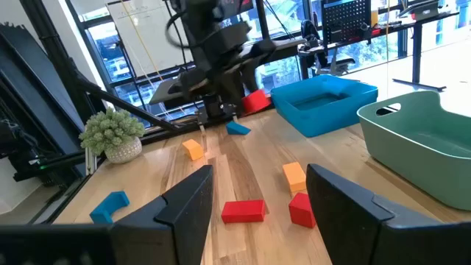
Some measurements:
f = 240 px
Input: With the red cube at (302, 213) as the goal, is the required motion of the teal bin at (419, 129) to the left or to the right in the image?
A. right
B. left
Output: B
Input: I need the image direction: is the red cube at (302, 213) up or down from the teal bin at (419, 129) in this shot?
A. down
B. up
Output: A
